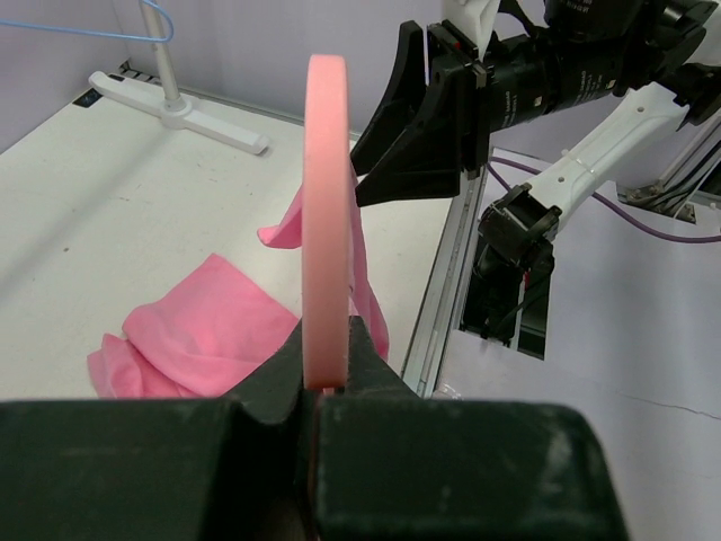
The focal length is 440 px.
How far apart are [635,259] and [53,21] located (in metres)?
1.01

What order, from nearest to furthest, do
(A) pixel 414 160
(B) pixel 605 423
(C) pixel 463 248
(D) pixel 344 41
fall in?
1. (A) pixel 414 160
2. (B) pixel 605 423
3. (C) pixel 463 248
4. (D) pixel 344 41

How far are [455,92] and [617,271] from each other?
53.2cm

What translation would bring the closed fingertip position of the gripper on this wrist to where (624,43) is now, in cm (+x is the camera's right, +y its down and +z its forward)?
(19.4, -17.7, 15.3)

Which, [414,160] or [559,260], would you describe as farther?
[559,260]

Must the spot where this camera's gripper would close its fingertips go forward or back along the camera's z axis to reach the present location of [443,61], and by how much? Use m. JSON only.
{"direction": "forward", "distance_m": 0.122}

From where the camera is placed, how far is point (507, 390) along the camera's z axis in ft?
1.76

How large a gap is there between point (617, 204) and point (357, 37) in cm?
52.2

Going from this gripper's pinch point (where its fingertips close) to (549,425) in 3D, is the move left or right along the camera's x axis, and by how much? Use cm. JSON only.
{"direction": "right", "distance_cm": 2.0}

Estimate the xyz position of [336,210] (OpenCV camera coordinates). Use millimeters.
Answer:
(-2, -10, 66)

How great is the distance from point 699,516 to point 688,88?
1.508 feet

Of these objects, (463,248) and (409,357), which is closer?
(409,357)

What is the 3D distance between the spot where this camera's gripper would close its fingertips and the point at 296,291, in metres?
0.45

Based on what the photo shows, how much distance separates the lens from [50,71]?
739 mm

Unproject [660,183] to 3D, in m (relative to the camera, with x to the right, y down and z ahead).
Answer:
(0.524, -0.155, 0.743)

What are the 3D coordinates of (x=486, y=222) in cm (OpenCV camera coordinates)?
(16.4, -6.4, 54.1)

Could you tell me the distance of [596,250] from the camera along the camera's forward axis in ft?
2.25

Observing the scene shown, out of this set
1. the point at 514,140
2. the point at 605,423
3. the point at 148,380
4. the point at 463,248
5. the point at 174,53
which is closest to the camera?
the point at 148,380

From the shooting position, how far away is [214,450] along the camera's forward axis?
1.63 inches

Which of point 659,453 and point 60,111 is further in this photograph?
point 60,111

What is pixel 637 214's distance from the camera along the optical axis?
0.74 meters

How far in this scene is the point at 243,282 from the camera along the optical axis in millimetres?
592

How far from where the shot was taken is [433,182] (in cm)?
33.1

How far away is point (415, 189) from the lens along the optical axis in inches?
13.19

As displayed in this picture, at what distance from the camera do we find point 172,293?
57.4cm

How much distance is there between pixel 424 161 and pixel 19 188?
0.65 metres

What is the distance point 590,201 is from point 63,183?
0.85m
